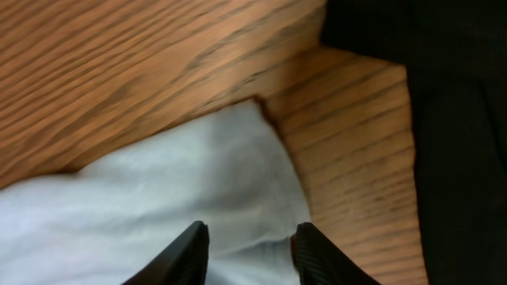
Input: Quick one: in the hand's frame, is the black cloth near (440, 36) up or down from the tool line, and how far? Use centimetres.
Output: Around 6.7 cm up, I think.
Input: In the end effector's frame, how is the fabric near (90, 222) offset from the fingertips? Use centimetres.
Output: It's 9.6 cm left, 3.6 cm down and 4.7 cm forward in the gripper's frame.
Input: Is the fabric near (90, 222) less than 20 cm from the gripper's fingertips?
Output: yes
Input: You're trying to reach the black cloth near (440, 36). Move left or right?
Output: Looks like right.
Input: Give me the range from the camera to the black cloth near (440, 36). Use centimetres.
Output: Looks like 9.8 cm.
